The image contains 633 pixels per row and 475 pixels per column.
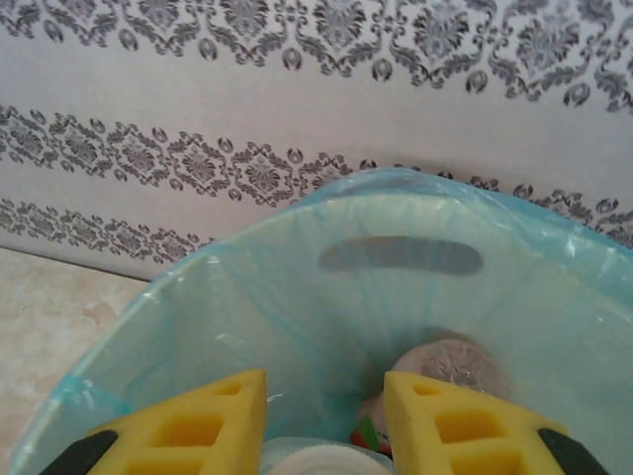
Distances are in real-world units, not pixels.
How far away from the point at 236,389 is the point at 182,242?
38.8cm

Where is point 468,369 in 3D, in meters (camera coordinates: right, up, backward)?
(0.087, -0.073, -0.222)

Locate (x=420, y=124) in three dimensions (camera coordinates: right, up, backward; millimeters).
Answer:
(72, 82, -270)

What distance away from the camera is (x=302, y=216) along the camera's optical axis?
0.584ft

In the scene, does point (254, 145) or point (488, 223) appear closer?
point (488, 223)

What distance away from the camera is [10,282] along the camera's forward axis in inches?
19.83

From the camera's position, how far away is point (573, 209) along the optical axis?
293 millimetres

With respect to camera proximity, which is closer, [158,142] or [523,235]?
[523,235]

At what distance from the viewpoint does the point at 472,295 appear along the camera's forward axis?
0.719 ft

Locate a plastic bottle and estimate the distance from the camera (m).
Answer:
(314, 456), 0.078 m

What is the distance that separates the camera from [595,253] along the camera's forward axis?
0.170m

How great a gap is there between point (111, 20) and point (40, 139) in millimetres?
170

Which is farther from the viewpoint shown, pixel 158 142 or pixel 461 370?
pixel 158 142

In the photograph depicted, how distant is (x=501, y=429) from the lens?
0.208ft

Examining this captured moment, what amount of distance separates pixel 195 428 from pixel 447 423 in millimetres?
46

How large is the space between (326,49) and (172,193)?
21.5 centimetres

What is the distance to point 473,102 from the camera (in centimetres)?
25.1

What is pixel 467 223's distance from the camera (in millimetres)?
189
